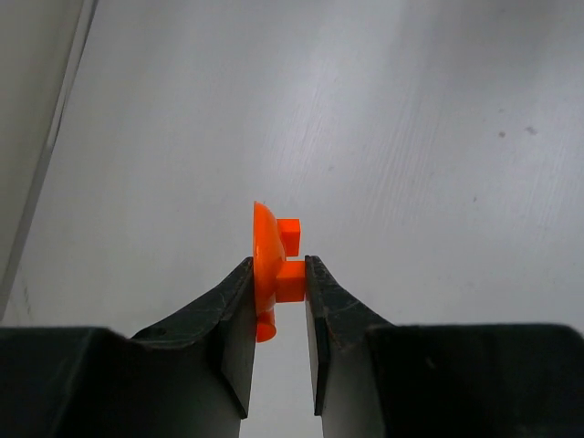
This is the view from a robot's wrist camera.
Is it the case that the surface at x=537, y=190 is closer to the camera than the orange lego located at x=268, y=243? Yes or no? No.
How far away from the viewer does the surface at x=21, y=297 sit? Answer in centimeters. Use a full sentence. Looking through the camera, the surface at x=21, y=297 is about 42.5 cm away.
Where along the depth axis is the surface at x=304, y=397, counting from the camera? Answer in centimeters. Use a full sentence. Along the camera's viewing axis, the surface at x=304, y=397 is 36.8 cm out.
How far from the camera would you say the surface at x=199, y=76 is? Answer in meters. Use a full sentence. Relative to the camera, the surface at x=199, y=76 sits at a depth of 0.407 m.
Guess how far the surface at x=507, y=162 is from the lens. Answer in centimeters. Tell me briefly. The surface at x=507, y=162 sits 35.3 cm from the camera.
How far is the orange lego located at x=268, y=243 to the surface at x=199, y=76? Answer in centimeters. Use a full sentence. The vector from the orange lego located at x=268, y=243 to the surface at x=199, y=76 has a length of 33.9 cm.
